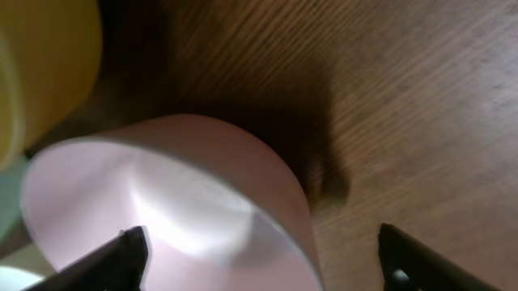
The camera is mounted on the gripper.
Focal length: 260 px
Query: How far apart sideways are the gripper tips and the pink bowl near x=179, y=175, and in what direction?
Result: Should be 3.7 cm left.
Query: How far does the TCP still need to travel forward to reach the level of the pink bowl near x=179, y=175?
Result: Roughly 3.6 cm.
